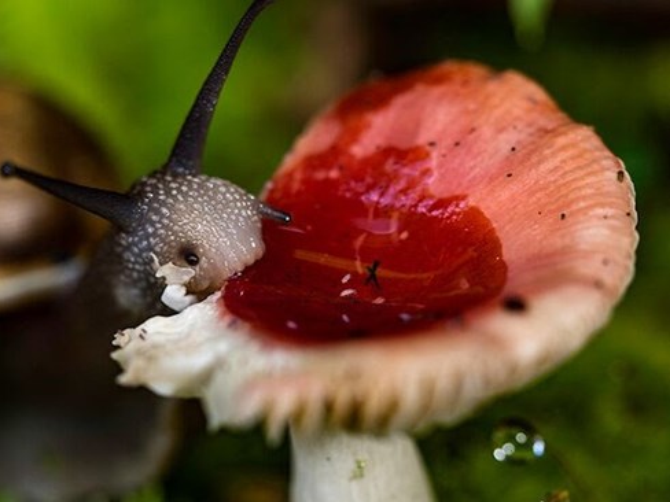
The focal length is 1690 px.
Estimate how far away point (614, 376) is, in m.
0.155
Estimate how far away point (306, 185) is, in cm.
13.2
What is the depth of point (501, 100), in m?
0.127
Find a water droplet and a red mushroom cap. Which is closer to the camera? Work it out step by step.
Water droplet: pixel (516, 442), depth ≈ 14.0 cm
Red mushroom cap: pixel (411, 264), depth ≈ 11.9 cm
Depths: 11.9 < 14.0
Closer: red mushroom cap
